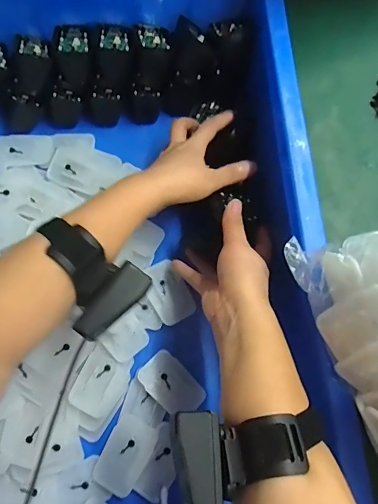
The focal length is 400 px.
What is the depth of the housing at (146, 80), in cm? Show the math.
Opposite edges: (154, 25), (145, 125)
Physical span ≈ 12.3 cm
Span in the image = √((154 − 145)² + (125 − 25)²) = 100 px
Depth = focal length × physical span ÷ span in the image = 400 × 12.3 ÷ 100 = 49.2 cm
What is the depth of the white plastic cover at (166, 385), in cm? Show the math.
Opposite edges: (149, 360), (196, 409)
Physical span ≈ 7.4 cm
Span in the image = √((196 − 149)² + (409 − 360)²) = 68 px
Depth = focal length × physical span ÷ span in the image = 400 × 7.4 ÷ 68 = 43.5 cm
